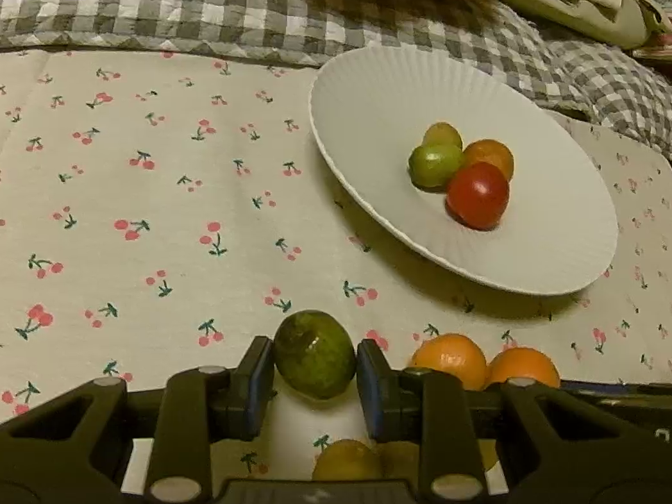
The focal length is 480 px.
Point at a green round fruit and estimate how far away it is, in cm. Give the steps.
Location: (313, 351)
Opposite edges: (292, 387), (337, 320)
Size in pixels = √((337 - 292)² + (387 - 320)²) = 81 px
True size ≈ 2.7 cm
Distance from the camera = focal length × true size / size in pixels = 480 × 2.7 / 81 = 16.0 cm
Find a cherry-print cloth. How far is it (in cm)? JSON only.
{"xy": [34, 224], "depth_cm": 20.8}
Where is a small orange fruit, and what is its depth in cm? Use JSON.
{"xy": [451, 354], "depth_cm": 19.1}
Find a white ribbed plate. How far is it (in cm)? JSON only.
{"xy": [377, 99], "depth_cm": 31.1}
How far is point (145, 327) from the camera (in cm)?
19.4
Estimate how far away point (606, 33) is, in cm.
51.1
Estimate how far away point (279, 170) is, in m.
0.27
